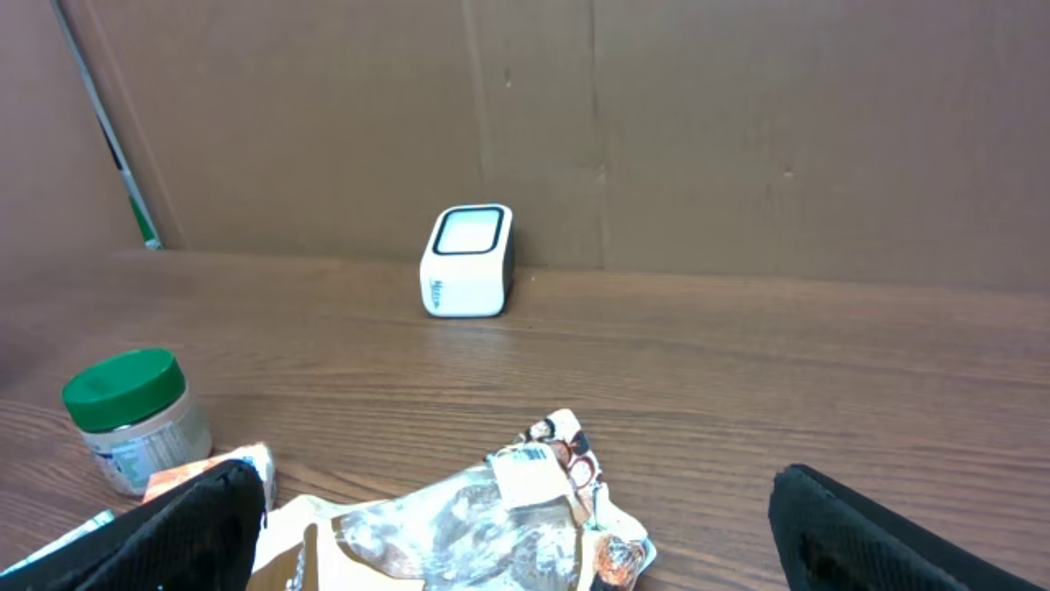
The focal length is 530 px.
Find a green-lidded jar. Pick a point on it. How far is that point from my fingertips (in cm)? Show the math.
Where the fingertips would meet: at (519, 489), depth ≈ 9.5 cm
Green-lidded jar: at (140, 421), depth ≈ 34.6 cm
Forward = object depth − fingertip depth = 34.6 − 9.5 = 25.1 cm
Right of the fingertips ≈ -24.9 cm
Down from the fingertips ≈ 4.9 cm
Distance = √(forward² + right² + down²) = √(25.1² + (-24.9)² + 4.9²) = 35.7 cm
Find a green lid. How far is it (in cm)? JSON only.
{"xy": [128, 386], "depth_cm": 34.4}
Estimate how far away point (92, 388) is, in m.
0.348
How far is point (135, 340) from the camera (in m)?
0.605
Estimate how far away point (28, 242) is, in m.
0.866
